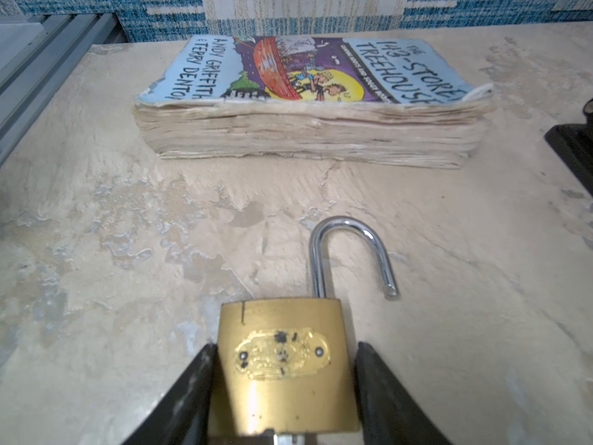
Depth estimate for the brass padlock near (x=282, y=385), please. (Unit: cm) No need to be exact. About 8 cm
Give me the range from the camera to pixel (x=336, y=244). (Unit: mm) About 130 mm
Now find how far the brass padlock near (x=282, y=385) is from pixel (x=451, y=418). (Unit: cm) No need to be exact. About 6 cm
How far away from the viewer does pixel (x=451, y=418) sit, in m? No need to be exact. About 0.09 m
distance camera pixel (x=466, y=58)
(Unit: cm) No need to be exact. About 24 cm
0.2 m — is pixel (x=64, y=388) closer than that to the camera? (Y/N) Y
